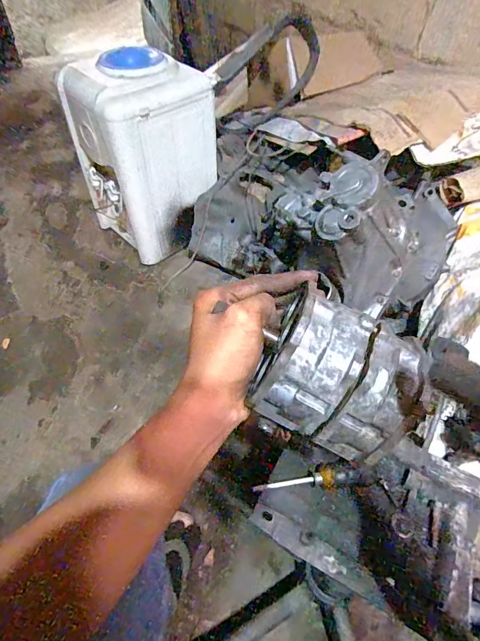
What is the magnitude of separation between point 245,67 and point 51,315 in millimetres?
949

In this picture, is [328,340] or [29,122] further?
[29,122]

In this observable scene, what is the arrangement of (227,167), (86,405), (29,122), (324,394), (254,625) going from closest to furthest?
(324,394) → (254,625) → (86,405) → (227,167) → (29,122)

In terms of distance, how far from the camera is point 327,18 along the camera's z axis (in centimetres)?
148.9

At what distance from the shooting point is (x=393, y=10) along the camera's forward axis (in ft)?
4.098

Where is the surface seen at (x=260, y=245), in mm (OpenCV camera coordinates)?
(50, -181, 921)

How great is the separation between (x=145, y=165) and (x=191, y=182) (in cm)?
16.9

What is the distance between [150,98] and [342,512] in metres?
0.960

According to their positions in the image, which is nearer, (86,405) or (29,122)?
(86,405)

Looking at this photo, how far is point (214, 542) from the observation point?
0.736m

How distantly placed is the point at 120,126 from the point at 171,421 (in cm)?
83.0

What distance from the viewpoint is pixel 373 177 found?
683mm

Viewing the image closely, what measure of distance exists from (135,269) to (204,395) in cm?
98.6

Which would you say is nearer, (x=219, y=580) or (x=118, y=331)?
(x=219, y=580)

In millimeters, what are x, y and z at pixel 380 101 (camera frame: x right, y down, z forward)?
(373, -581, 1006)

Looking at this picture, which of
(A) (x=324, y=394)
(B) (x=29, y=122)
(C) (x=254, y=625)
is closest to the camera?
(A) (x=324, y=394)

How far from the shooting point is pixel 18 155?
59.25 inches

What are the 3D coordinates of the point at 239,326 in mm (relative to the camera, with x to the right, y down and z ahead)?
(0, 4, 260)

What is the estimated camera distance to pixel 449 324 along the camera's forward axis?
0.813 metres

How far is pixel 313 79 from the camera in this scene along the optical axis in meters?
1.162

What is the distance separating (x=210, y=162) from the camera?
1.114 m

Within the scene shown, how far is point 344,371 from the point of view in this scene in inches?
9.70

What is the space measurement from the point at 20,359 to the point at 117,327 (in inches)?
9.76
